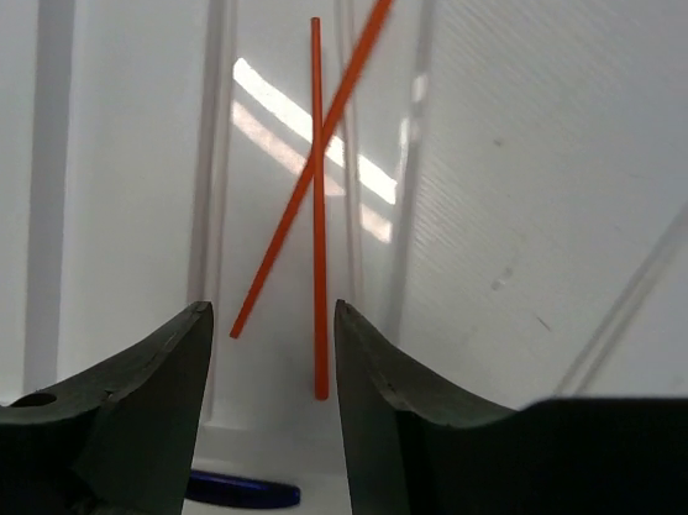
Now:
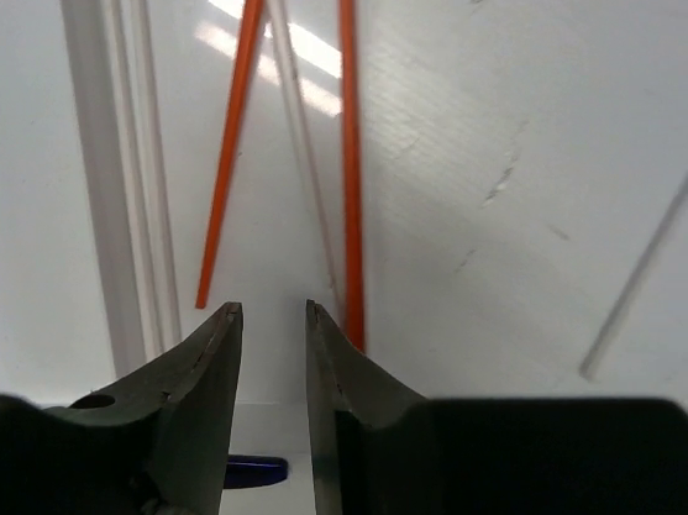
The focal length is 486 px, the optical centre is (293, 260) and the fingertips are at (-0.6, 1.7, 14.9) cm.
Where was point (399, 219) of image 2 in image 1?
[421, 296]
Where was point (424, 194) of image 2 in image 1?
[443, 279]
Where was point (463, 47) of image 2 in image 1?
[486, 175]
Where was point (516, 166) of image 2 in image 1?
[516, 267]
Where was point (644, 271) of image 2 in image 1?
[604, 361]
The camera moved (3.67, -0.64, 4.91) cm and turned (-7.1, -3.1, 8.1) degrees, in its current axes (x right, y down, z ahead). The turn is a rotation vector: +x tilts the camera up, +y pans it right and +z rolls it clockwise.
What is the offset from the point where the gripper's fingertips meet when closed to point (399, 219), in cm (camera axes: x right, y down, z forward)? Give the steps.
Same point in image 1: (421, 296)
Lens distortion: small
Corrected for the turn = (421, 296) rotated by (7.1, 3.1, -8.1) degrees = (449, 215)
Parallax in x = 449 − 399 = 50 px
Pixels from centre = 449 − 293 = 156 px
Depth = (focal length × move right − pixels from centre × move ahead) ÷ parallax = (486 × 3.67 − 156 × 4.91) ÷ 50 = (1783.62 − 765.96) ÷ 50 = 1017.66 ÷ 50 = 20.4 cm
Right of the camera = (x − centre x) × depth ÷ focal length = (399 − 293) × 20.4 ÷ 486 = 4.4 cm
Down from the camera = (y − centre y) × depth ÷ focal length = (219 − 260) × 20.4 ÷ 486 = -1.7 cm
Offset = (right, down, depth) − fingertips = (4.4, -1.7, 20.4) − (-0.6, 1.7, 14.9) = (5.0, -3.4, 5.5) cm
Between the fingers? no
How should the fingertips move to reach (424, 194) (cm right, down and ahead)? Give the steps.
Same point in image 1: (443, 279)
Lens distortion: small
Corrected for the turn = (443, 279) rotated by (7.1, 3.1, -8.1) degrees = (470, 195)
Parallax in x = 470 − 424 = 46 px
Pixels from centre = 470 − 293 = 177 px
Depth = (focal length × move right − pixels from centre × move ahead) ÷ parallax = (486 × 3.67 − 177 × 4.91) ÷ 46 = (1783.62 − 869.07) ÷ 46 = 914.55 ÷ 46 = 19.9 cm
Right of the camera = (x − centre x) × depth ÷ focal length = (424 − 293) × 19.9 ÷ 486 = 5.4 cm
Down from the camera = (y − centre y) × depth ÷ focal length = (194 − 260) × 19.9 ÷ 486 = -2.7 cm
Offset = (right, down, depth) − fingertips = (5.4, -2.7, 19.9) − (-0.6, 1.7, 14.9) = (6.0, -4.4, 5.0) cm
Between the fingers? no
